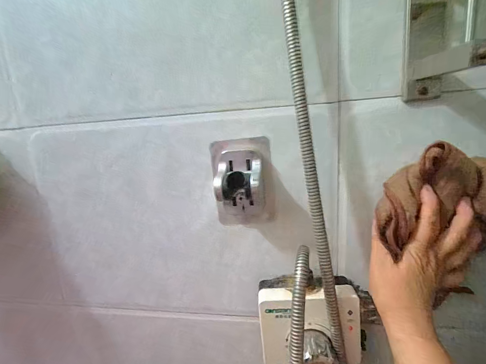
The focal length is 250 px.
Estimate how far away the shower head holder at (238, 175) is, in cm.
31.1
